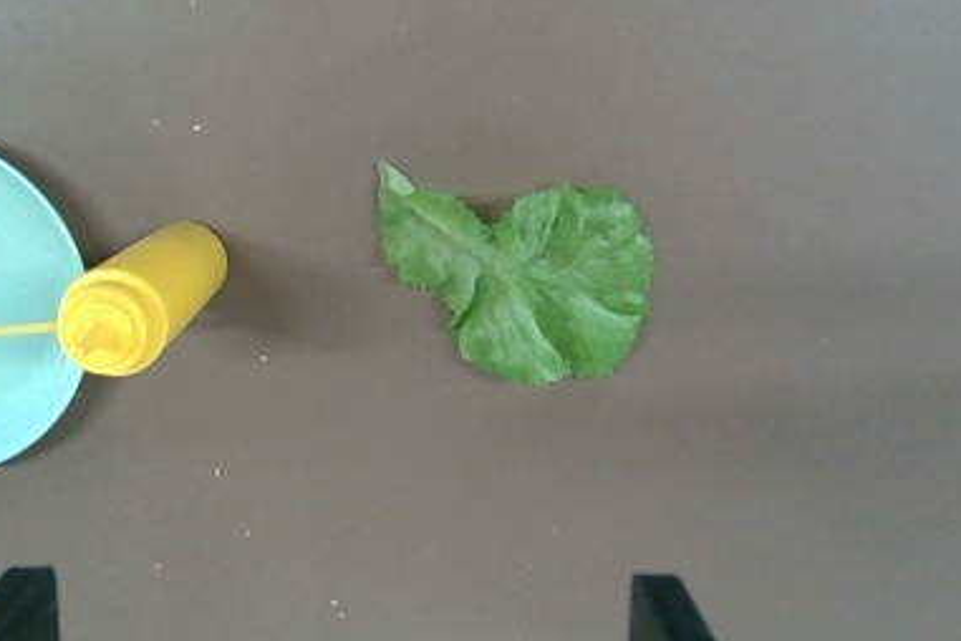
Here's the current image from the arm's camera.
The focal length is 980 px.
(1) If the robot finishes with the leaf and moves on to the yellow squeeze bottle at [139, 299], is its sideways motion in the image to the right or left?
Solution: Left
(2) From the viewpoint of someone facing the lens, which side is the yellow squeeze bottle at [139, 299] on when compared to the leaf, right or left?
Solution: Right
